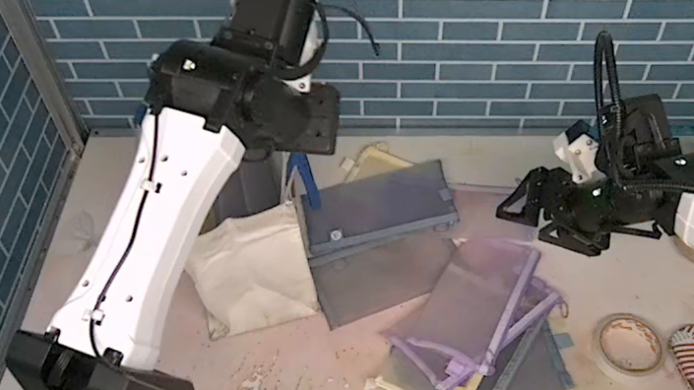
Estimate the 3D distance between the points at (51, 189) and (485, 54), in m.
0.75
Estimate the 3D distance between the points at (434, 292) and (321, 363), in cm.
18.1
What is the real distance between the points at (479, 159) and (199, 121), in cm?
76.9
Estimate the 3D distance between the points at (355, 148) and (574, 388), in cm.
51.1
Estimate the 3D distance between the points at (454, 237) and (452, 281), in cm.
8.2
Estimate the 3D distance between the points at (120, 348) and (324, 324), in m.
0.54
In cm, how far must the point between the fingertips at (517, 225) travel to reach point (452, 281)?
16.8
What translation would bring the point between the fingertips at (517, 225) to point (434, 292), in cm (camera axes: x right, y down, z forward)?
-9.7, 9.8, 10.5
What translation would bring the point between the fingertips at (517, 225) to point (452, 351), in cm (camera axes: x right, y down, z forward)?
-7.7, 16.5, 4.2
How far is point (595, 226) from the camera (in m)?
0.79
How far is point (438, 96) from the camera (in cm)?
121.7
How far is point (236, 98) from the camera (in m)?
0.53
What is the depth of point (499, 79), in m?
1.19
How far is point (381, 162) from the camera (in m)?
1.19
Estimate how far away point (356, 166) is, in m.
1.17
